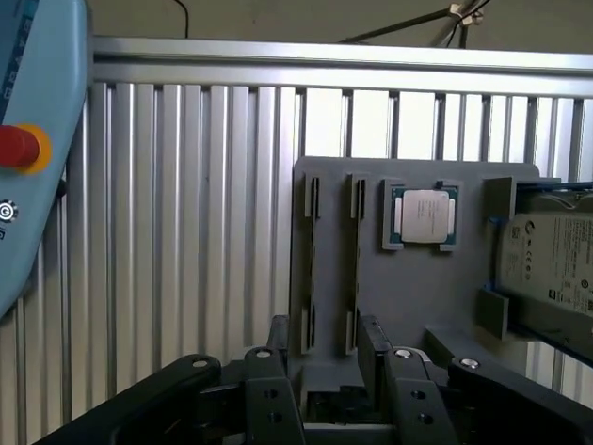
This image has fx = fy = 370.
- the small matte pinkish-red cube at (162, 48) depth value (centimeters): not in this picture
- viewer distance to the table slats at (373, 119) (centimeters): 32.1
